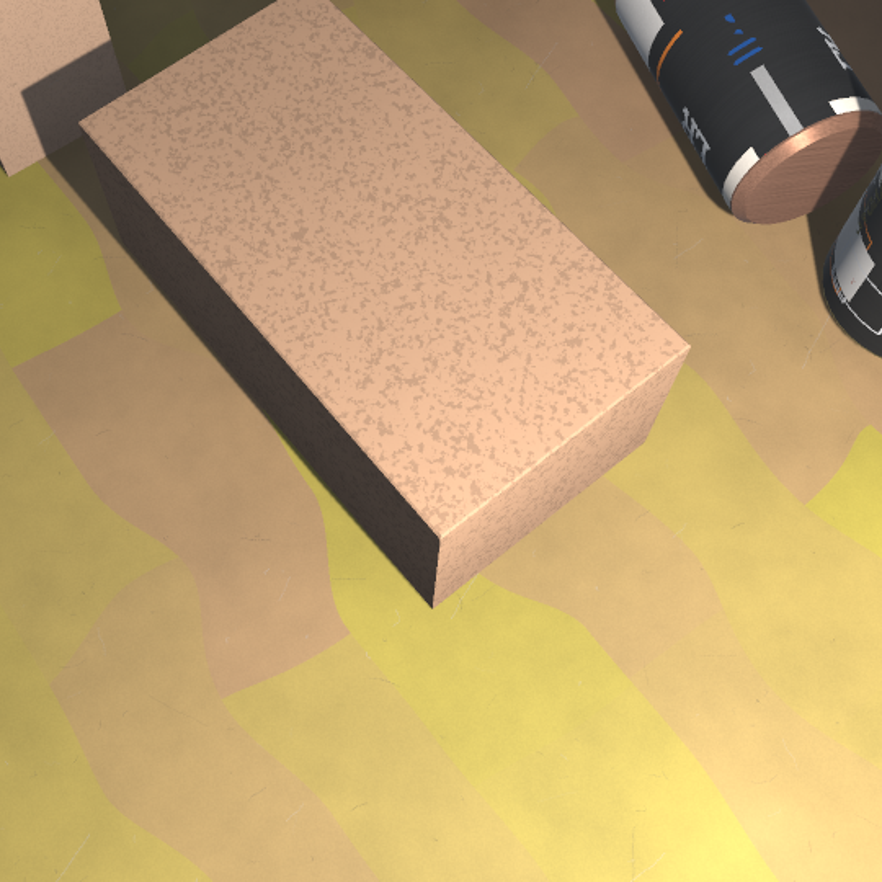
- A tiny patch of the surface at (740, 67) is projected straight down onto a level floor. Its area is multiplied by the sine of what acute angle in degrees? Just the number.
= 55
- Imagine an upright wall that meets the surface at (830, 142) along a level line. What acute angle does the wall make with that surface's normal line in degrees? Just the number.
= 89
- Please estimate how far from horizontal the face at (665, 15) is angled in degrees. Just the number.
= 60
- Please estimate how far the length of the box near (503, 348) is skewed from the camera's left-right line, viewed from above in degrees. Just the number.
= 50
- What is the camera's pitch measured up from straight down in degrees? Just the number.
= 24
